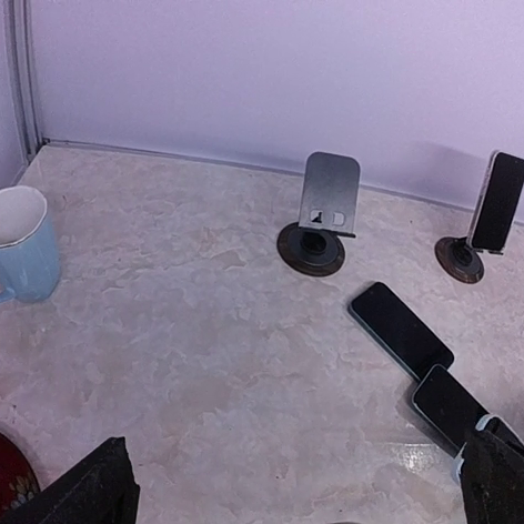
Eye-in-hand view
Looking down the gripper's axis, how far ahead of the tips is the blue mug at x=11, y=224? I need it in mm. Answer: 267 millimetres
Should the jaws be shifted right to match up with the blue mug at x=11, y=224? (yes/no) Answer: no
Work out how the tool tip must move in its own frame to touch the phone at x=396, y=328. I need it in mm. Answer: right: 129 millimetres, down: 188 millimetres, forward: 328 millimetres
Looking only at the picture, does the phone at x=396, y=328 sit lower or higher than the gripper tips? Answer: higher
